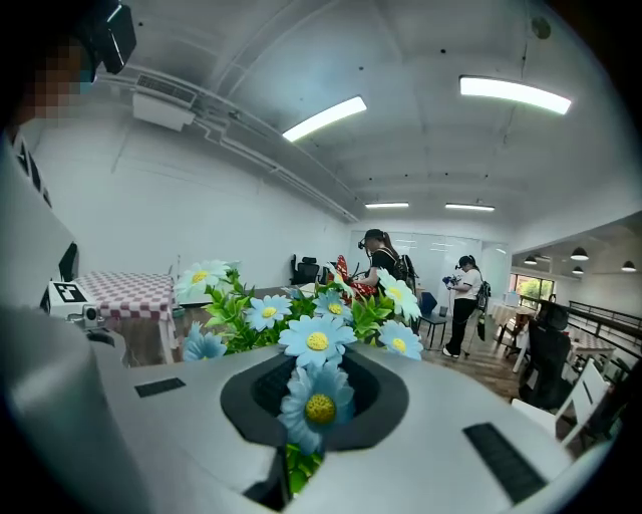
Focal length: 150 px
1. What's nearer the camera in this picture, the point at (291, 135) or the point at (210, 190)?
the point at (291, 135)
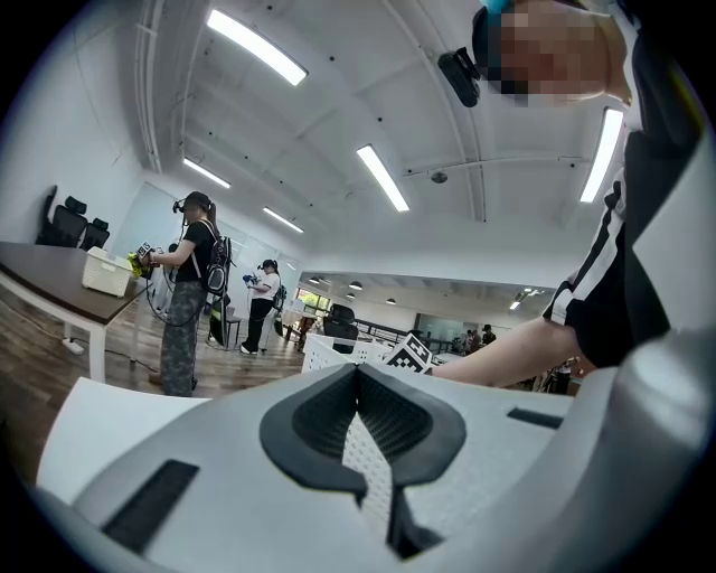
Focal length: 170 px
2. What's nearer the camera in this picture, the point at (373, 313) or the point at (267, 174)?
the point at (267, 174)
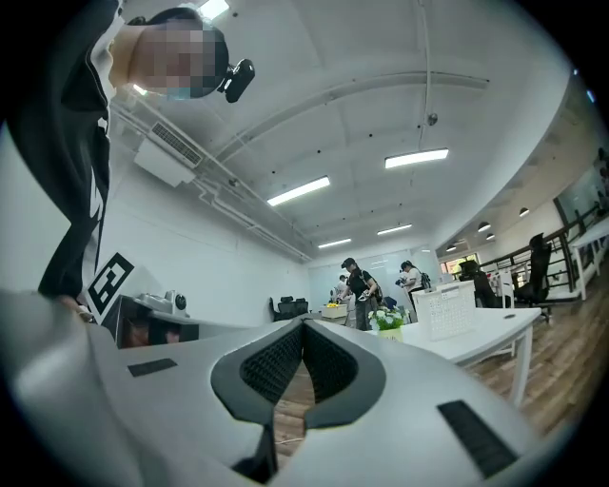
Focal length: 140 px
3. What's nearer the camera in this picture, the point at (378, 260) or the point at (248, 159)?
the point at (248, 159)
